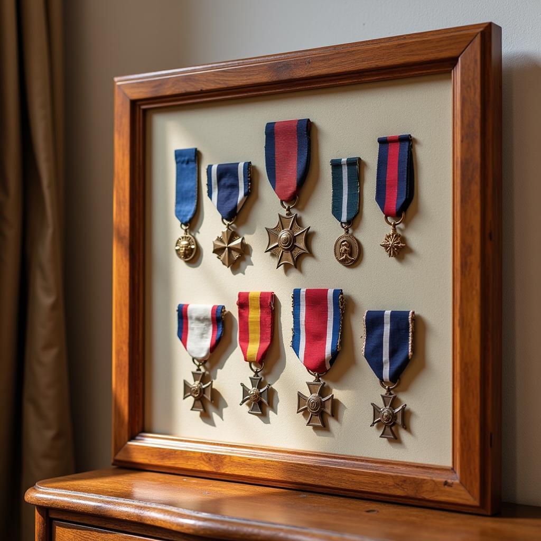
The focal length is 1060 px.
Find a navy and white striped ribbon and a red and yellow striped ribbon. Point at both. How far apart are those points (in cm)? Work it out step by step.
Navy and white striped ribbon: at (388, 342), depth ≈ 71.8 cm
Red and yellow striped ribbon: at (255, 323), depth ≈ 76.4 cm
Gap across the image ≈ 9.2 cm
Depth gap = 76.4 − 71.8 = 4.6 cm
Total distance = √(gap across the image² + depth gap²) = √(9.2² + 4.6²) = 10.3 cm
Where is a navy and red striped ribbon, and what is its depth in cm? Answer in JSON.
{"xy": [395, 174], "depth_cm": 72.0}
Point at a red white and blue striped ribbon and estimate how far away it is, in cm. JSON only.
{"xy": [317, 327], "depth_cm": 74.1}
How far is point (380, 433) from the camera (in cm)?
71.9
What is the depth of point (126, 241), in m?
0.81
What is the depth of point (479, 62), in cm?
68.8
